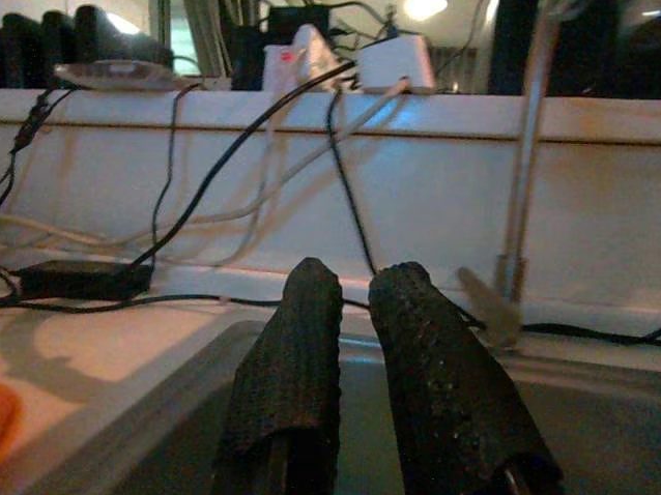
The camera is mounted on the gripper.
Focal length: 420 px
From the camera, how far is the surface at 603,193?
~39.6 centimetres
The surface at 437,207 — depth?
~42.1 centimetres
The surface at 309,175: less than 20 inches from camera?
Yes
